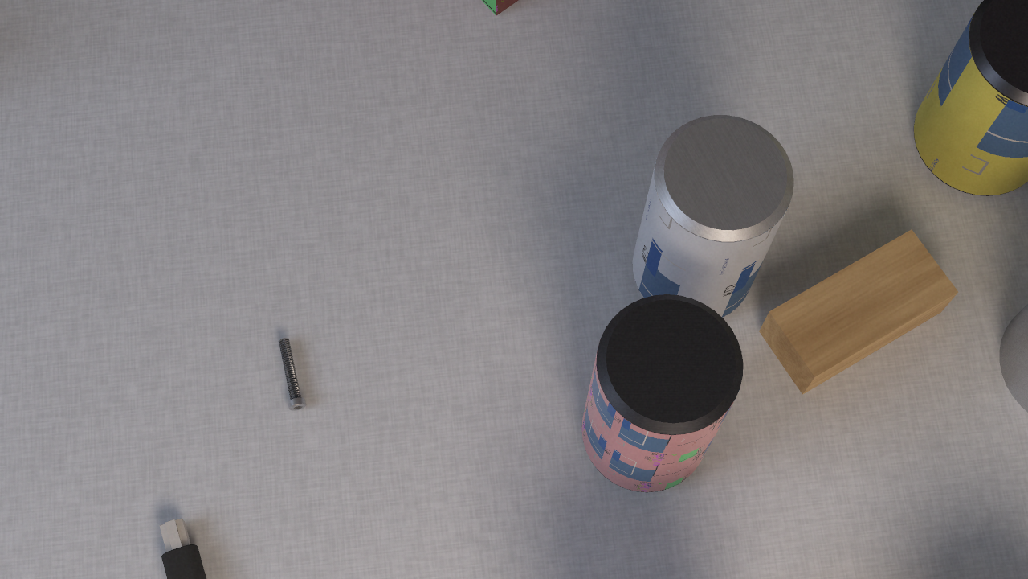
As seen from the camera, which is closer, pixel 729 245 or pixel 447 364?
pixel 729 245

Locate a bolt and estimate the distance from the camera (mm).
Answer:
(291, 376), 754 mm

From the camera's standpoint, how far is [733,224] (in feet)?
2.177

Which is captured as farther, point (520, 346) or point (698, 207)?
point (520, 346)

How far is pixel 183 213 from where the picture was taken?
0.795m

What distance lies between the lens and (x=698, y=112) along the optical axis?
2.694 ft

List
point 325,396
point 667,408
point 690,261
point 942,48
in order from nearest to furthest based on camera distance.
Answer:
1. point 667,408
2. point 690,261
3. point 325,396
4. point 942,48

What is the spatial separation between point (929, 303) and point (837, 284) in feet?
0.160

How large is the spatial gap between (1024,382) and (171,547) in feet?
1.459

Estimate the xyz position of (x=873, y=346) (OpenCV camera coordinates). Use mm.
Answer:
(188, 30, 751)

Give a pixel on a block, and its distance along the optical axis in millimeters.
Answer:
(857, 311), 746 millimeters

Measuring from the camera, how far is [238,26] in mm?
837

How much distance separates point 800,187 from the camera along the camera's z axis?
2.642 ft

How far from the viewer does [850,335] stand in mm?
741

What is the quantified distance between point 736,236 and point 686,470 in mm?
127

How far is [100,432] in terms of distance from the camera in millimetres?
750

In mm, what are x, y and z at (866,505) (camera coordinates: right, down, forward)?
(182, 112, 741)

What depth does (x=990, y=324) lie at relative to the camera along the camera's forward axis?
0.778m

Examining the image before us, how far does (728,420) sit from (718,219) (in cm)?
13.8
